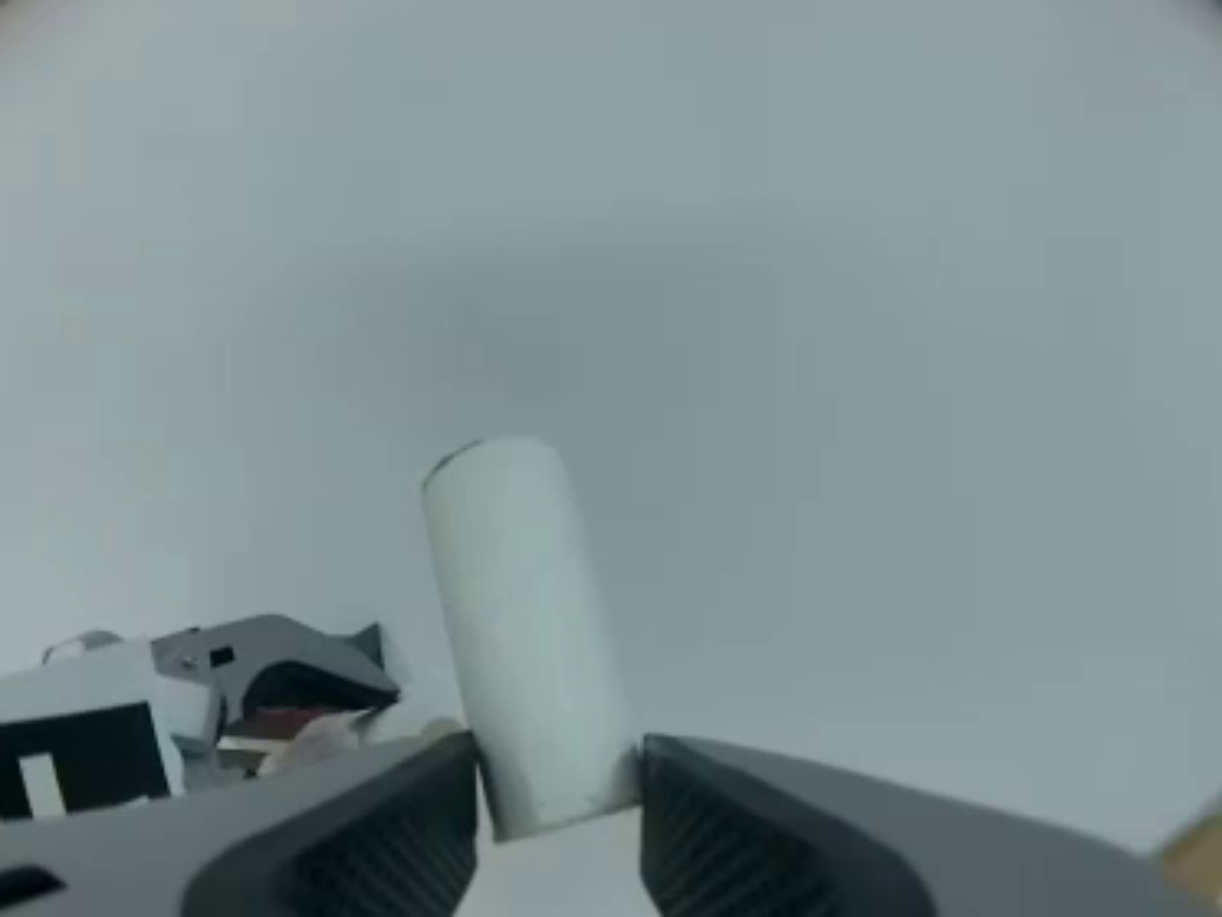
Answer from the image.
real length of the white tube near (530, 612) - 3.7 inches
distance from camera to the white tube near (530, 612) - 4.4 inches
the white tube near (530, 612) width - 1.5 inches
